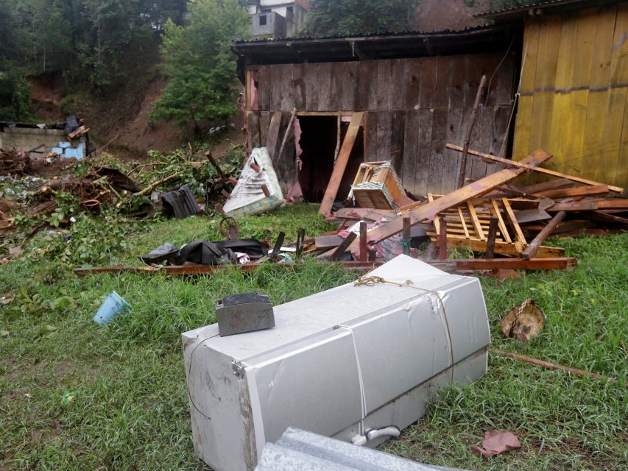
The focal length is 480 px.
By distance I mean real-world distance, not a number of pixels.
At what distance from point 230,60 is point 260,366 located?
25109mm

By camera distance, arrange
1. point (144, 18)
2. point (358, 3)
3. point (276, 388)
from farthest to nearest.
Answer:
1. point (144, 18)
2. point (358, 3)
3. point (276, 388)

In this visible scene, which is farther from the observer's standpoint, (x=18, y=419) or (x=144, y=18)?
(x=144, y=18)

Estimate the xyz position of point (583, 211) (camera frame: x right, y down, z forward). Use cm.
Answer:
(364, -32, 650)

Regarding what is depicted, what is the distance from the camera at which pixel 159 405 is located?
3.22 metres

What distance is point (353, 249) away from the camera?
5885 millimetres

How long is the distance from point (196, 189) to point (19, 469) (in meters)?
8.89

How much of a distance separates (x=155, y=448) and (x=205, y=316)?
1540mm

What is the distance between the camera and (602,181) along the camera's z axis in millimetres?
7197

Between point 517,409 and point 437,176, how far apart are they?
6.87 meters

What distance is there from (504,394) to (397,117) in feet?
24.2

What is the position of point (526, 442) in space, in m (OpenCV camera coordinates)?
(1.19, 1.17, 2.71)

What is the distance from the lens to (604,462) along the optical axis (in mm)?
2522

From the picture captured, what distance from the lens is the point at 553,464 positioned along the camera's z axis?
2521 millimetres

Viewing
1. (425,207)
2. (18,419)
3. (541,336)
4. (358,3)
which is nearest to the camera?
(18,419)

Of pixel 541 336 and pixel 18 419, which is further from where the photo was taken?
pixel 541 336

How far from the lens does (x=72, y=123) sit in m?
21.3

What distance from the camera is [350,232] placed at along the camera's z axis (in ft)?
18.5

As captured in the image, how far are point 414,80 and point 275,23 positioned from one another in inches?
1061

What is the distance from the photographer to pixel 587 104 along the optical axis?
7177mm

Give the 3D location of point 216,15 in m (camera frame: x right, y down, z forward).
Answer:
(-5.20, -11.65, 25.40)

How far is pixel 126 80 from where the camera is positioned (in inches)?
1248

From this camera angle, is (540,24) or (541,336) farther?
(540,24)
